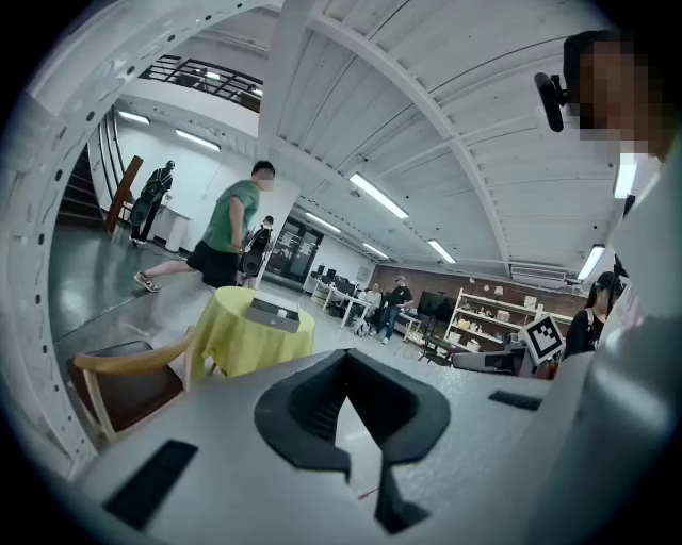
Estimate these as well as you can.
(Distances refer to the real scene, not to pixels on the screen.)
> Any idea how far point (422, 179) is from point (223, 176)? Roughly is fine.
4.1 m
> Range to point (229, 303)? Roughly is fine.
0.7 m
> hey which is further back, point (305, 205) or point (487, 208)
point (305, 205)
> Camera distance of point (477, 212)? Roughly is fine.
2.2 m
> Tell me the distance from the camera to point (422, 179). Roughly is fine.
2.2 m
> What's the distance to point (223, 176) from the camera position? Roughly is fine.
2.9 m
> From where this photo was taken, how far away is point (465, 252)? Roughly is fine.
3.8 m
